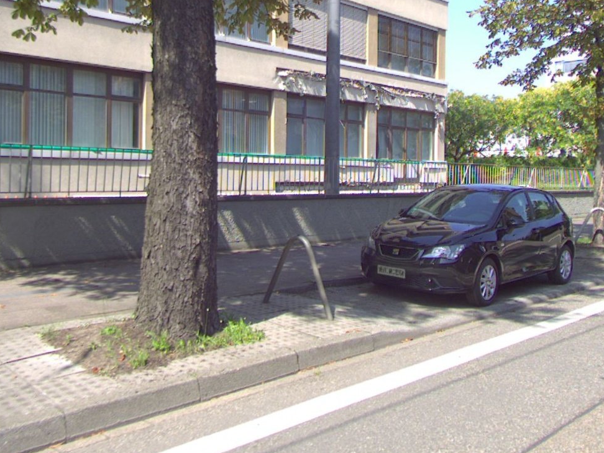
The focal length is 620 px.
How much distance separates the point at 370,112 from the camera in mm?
28140

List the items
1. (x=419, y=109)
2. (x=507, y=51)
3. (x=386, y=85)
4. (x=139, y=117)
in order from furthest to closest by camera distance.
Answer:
1. (x=419, y=109)
2. (x=386, y=85)
3. (x=139, y=117)
4. (x=507, y=51)

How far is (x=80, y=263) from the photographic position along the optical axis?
892 cm

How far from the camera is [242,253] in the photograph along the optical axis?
10805mm

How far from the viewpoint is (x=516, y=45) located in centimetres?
1325

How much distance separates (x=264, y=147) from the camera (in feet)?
79.7

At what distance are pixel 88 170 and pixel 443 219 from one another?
513cm

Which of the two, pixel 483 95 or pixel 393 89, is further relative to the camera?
pixel 483 95

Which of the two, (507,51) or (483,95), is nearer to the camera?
(507,51)

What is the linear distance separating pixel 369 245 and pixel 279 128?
16540 mm

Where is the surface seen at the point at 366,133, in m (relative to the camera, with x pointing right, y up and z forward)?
(2.90, 4.05, 28.14)

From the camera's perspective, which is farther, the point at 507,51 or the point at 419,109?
the point at 419,109

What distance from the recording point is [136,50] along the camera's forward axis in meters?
19.2

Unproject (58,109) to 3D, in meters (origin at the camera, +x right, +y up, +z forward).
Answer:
(-7.42, 3.43, 18.05)

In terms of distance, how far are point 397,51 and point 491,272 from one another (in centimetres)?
2339

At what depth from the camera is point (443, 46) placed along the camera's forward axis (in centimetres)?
3217

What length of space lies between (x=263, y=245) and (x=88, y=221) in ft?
11.8

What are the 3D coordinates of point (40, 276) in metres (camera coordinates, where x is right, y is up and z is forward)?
(-3.44, -0.64, 7.94)

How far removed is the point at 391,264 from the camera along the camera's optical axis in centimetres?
765

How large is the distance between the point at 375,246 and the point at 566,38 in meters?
8.34

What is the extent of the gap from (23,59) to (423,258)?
1408 centimetres

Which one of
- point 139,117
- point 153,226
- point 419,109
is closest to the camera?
point 153,226

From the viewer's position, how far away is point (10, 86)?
16732 millimetres
